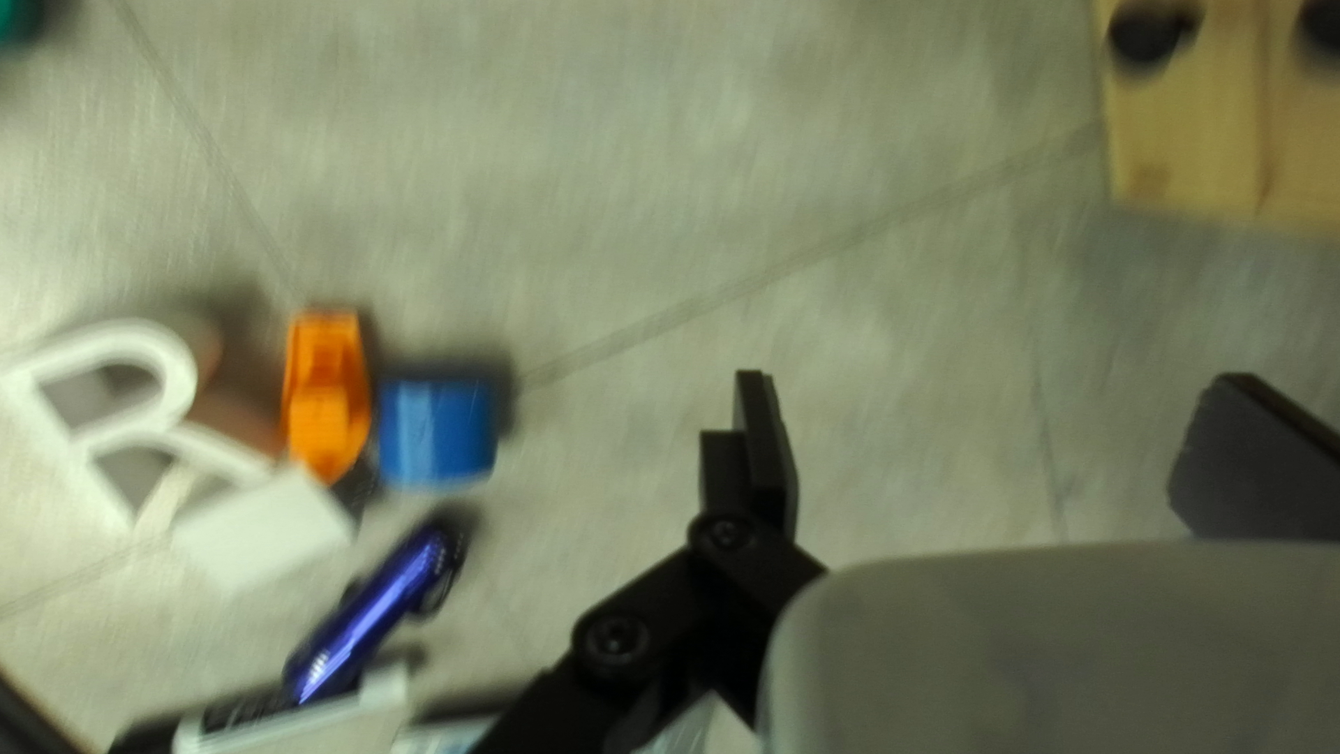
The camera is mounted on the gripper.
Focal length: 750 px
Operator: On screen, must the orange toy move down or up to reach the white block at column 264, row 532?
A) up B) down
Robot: B
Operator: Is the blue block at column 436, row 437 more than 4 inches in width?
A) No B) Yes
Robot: A
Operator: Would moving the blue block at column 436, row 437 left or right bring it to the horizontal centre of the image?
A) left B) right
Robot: B
